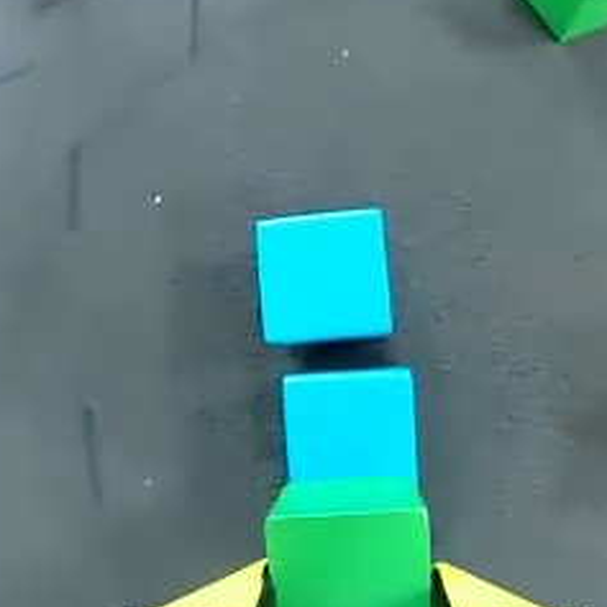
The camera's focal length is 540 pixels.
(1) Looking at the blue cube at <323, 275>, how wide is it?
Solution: approximately 3.0 cm
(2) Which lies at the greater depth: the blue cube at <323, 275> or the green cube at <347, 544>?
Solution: the blue cube
